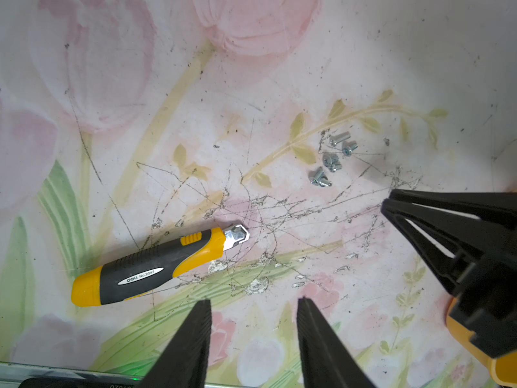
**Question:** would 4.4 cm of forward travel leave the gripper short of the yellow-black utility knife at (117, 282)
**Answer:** Yes

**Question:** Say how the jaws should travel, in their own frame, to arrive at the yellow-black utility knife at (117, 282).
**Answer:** It's 11.8 cm left, 6.2 cm down and 7.1 cm forward.

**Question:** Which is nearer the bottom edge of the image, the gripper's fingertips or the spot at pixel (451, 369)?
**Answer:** The spot at pixel (451, 369) is closer to the bottom edge than the gripper's fingertips.

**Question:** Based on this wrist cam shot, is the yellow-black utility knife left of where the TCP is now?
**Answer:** Yes

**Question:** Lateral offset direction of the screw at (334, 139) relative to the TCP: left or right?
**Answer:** Looks like right.

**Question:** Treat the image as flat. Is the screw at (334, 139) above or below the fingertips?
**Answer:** The screw at (334, 139) appears above the fingertips in the image.

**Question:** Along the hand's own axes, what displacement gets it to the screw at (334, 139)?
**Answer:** In the gripper's own frame, the offset from the fingertips to the screw at (334, 139) is 8.3 cm right, 2.9 cm up and 16.2 cm forward.

